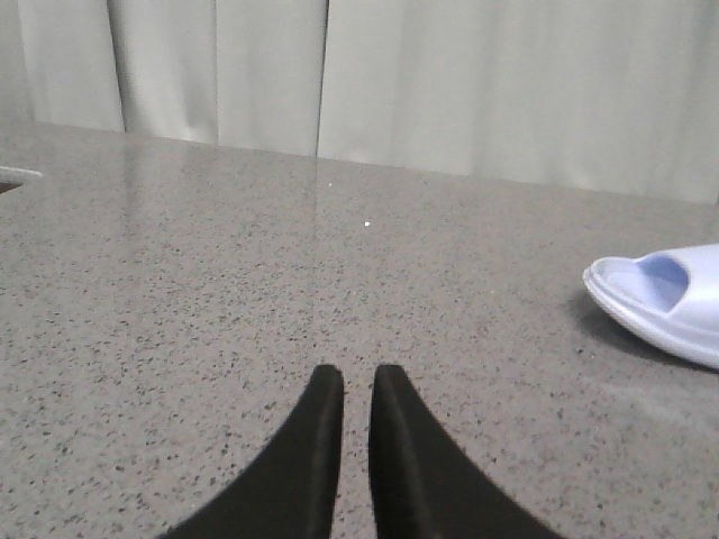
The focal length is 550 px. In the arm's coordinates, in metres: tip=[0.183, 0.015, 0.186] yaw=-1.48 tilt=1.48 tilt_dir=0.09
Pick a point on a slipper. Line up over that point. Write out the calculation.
Slipper: at (663, 294)
Spot straight below the gripper: below the image
Gap right in the image ≈ 0.183 m
Gap up in the image ≈ 0.186 m
Image right, in the arm's axes = (cos(yaw), sin(yaw)) = (cos(-1.48), sin(-1.48)) = (0.091, -0.996)
Image up, in the arm's axes = (-sin(yaw), cos(yaw)) = (0.996, 0.091)
Move = gap right · image right + gap up · image up = 0.183 · (0.091, -0.996) + 0.186 · (0.996, 0.091) = (0.202, -0.165) m
Target = tip + move = (0.183, 0.015) + (0.202, -0.165) = (0.385, -0.150) m
Length of the move = √(0.202² + (-0.165)²) = 0.261 m
Lined up before the move (within 0.02 m)? 0.261 ≥ 0.02, so no
